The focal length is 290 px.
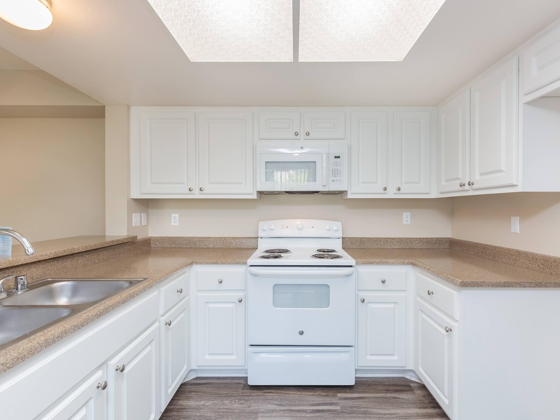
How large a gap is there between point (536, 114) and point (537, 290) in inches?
36.1

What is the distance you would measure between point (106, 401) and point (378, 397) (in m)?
1.60

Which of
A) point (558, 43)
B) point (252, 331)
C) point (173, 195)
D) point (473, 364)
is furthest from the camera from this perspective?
point (173, 195)

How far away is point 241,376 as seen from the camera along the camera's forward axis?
2164 mm

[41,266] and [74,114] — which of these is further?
[74,114]

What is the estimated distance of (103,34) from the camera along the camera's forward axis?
4.83 ft

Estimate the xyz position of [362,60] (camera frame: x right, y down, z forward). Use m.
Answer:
(0.48, -0.86, 1.62)

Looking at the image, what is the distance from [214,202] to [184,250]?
52cm

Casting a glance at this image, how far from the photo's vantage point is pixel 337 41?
158 cm

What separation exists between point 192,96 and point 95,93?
72 cm

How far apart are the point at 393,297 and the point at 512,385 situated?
2.55ft

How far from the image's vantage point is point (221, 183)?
2.47 meters

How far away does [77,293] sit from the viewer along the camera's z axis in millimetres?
1547

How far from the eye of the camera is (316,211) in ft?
8.92

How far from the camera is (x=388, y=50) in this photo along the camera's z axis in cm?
160

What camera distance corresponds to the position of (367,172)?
239 cm

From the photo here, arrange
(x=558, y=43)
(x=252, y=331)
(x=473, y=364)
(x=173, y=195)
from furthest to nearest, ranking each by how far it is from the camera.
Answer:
(x=173, y=195) > (x=252, y=331) > (x=473, y=364) > (x=558, y=43)

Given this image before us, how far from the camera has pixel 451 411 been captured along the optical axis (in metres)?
1.54

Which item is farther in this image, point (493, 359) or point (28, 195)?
point (28, 195)

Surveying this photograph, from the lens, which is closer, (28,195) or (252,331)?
(252,331)

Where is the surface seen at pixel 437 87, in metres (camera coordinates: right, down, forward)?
(1.13, -0.87, 1.99)

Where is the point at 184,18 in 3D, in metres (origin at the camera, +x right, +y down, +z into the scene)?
(-0.48, -0.98, 1.48)

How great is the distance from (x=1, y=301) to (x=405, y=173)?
2588mm
